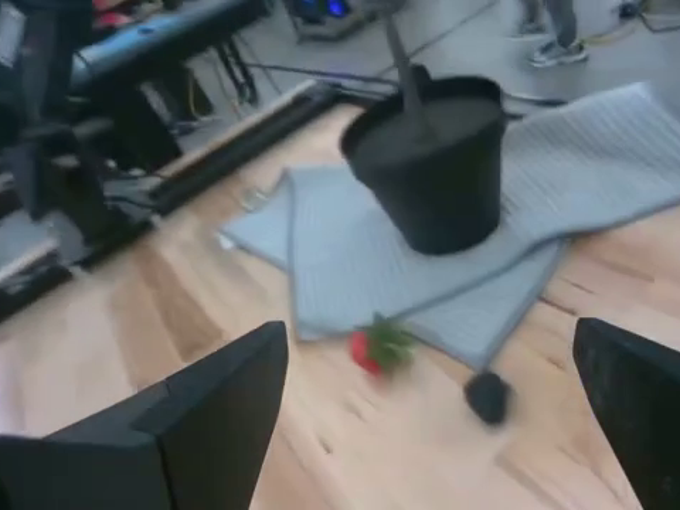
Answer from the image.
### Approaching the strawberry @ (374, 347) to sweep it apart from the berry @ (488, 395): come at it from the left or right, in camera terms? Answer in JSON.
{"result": "right"}

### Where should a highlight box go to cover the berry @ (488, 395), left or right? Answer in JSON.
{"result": "right"}

